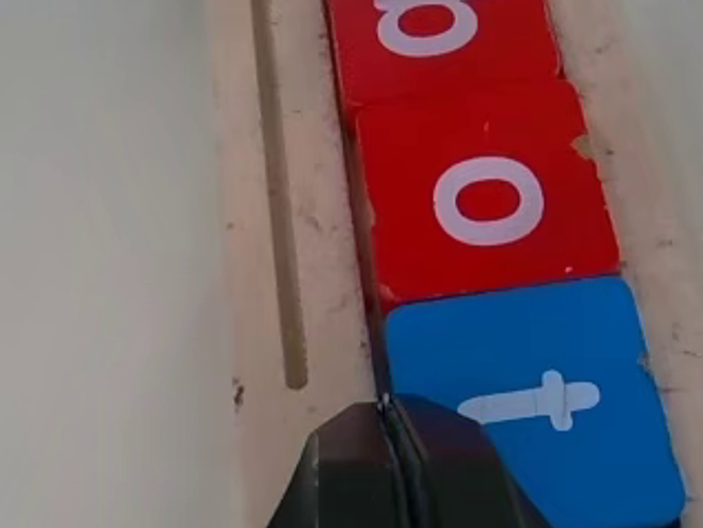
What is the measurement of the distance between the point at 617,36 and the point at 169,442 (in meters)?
0.095

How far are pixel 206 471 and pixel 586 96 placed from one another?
0.079 m

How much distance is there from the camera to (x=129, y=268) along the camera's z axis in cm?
13.7

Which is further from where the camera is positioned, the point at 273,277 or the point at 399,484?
the point at 273,277

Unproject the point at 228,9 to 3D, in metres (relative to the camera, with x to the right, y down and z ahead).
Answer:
(-0.020, -0.042, 0.149)

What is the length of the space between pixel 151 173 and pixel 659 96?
0.083m

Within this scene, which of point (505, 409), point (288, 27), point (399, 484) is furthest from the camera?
point (288, 27)

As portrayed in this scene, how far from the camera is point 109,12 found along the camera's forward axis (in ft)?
0.540

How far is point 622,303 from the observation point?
10.7 centimetres

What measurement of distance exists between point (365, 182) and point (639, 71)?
0.056 m

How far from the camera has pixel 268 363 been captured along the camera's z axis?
0.118 meters

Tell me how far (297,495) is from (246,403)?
44 millimetres

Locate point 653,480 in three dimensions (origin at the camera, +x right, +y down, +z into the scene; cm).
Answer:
(3.4, 2.4, 9.6)

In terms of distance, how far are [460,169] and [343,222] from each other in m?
0.019

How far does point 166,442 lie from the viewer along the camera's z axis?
0.124m

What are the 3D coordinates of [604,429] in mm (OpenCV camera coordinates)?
(29, 19, 99)

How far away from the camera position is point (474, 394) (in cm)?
10.2

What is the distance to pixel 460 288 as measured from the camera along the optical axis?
0.356 ft

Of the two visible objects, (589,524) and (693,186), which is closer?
(589,524)

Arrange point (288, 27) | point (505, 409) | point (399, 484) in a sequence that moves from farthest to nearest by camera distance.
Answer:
point (288, 27) > point (505, 409) > point (399, 484)

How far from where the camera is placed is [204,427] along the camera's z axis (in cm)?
12.5

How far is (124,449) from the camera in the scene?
4.88 inches
